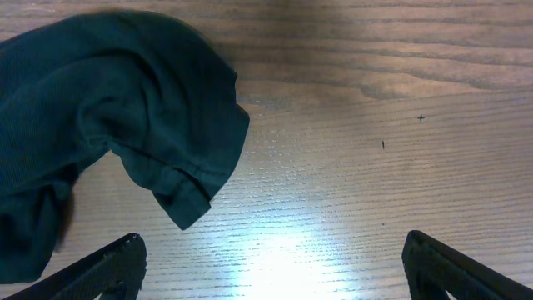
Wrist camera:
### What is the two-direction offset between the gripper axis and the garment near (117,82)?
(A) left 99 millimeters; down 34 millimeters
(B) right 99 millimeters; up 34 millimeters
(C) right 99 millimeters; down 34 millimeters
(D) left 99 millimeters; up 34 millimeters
D

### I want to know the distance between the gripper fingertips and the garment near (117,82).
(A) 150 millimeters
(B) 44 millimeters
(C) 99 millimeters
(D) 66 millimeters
A

